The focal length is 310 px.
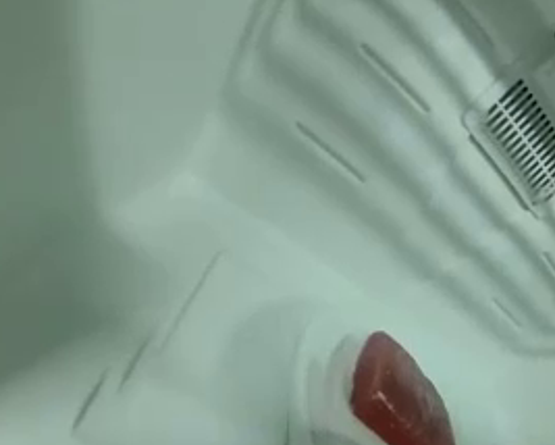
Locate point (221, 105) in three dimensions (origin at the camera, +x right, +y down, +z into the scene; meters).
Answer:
(-0.032, -0.066, 0.185)

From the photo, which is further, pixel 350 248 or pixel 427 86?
pixel 350 248

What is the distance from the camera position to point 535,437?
0.168 m

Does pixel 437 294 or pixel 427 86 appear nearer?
pixel 427 86

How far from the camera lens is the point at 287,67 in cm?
17.9

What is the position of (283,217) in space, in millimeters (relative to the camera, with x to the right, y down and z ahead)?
(4, -3, 209)

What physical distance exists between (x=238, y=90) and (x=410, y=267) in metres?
0.161

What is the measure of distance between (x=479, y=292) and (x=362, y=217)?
0.121m

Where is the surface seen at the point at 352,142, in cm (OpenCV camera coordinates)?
(4.3, -4.9, 19.0)

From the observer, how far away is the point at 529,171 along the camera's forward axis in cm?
18.0

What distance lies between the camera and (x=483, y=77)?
0.167m

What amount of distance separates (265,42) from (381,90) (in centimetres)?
6.8

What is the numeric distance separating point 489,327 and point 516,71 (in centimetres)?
20.9

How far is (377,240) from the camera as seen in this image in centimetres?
21.1

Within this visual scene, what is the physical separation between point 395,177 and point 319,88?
71 millimetres

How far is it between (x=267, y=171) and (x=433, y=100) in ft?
0.354

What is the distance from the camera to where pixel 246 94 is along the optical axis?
186 mm

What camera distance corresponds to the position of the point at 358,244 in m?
0.213

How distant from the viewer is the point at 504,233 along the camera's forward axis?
0.198m

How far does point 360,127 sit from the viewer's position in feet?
0.614
